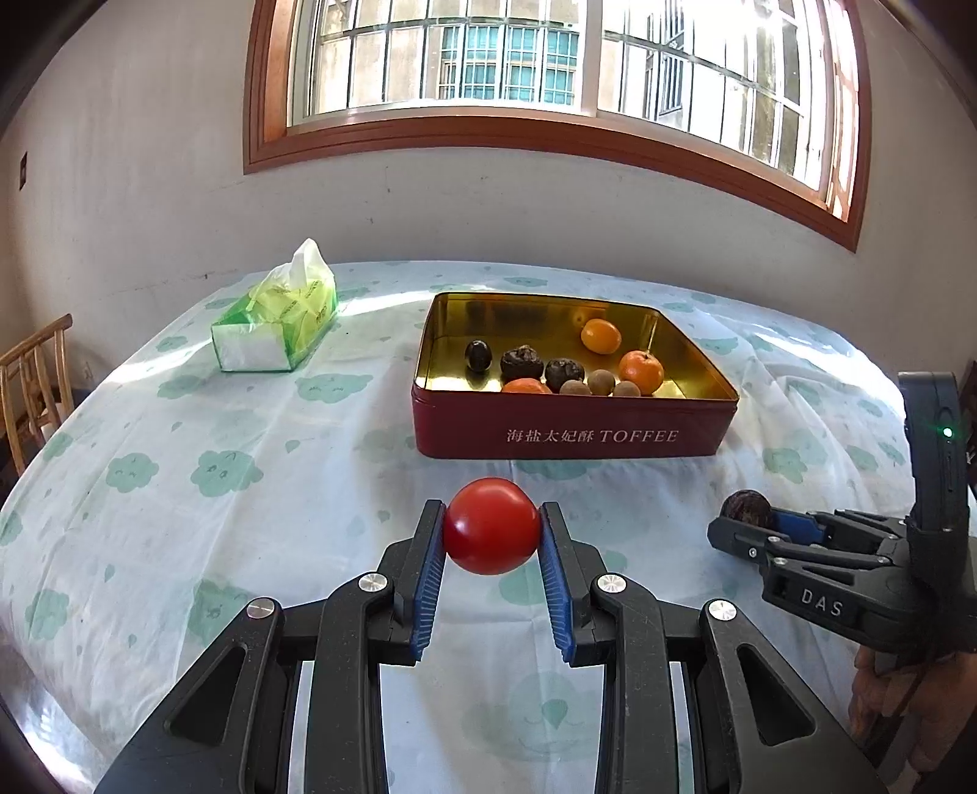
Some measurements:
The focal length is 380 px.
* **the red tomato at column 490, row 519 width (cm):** 2.9
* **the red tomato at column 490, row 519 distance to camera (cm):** 10.5
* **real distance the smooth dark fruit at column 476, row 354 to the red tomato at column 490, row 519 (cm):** 22.9
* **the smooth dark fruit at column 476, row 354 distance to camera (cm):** 31.9
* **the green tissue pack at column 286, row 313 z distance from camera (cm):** 30.8
